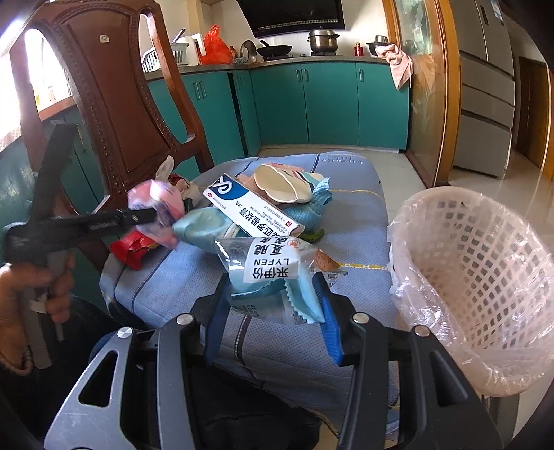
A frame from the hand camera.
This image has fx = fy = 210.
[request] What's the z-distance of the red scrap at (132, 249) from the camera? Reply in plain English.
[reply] Estimated at 257 millimetres.
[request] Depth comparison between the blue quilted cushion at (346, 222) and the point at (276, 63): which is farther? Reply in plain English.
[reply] My answer is the point at (276, 63).
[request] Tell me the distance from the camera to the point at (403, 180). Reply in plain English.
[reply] 1175 millimetres from the camera.
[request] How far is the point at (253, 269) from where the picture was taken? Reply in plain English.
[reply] Close to 108 millimetres.
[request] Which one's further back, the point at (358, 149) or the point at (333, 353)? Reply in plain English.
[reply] It would be the point at (358, 149).
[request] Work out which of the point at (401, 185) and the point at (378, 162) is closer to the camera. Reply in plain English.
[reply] Should be the point at (401, 185).
